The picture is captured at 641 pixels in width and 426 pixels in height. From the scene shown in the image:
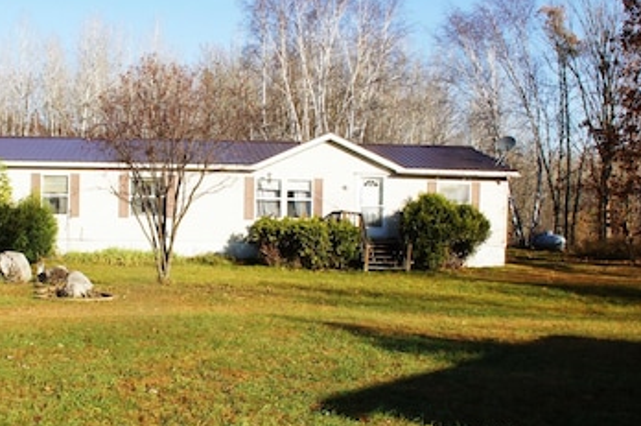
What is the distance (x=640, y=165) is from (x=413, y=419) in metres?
22.6

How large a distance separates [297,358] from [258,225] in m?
15.1

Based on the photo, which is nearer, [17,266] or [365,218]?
[17,266]

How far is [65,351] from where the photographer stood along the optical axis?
800 centimetres

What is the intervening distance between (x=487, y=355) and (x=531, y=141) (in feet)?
124

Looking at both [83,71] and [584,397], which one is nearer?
[584,397]

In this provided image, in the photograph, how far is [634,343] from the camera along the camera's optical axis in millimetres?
10305

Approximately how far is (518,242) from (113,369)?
36975 millimetres

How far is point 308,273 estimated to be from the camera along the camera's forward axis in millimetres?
20928

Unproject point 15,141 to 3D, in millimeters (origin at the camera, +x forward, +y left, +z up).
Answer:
(24404, 9576, 2292)

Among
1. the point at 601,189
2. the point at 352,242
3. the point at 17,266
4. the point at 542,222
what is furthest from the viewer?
the point at 542,222

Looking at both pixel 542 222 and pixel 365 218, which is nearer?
pixel 365 218

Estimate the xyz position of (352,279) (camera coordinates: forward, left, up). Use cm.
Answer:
(1989, -76, -164)

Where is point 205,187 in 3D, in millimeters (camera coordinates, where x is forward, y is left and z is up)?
(23463, 3399, 763)

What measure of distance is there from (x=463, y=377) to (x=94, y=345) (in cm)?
384

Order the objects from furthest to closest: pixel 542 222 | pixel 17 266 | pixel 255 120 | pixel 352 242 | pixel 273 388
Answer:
pixel 542 222, pixel 255 120, pixel 352 242, pixel 17 266, pixel 273 388

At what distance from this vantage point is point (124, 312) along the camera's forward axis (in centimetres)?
1167

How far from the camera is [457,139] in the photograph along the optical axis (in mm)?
50163

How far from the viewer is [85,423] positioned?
5.24 m

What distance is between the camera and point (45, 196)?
23.0 m

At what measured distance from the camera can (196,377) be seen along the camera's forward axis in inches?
273

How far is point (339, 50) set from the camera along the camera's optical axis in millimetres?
40892

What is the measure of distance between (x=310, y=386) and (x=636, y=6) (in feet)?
74.6
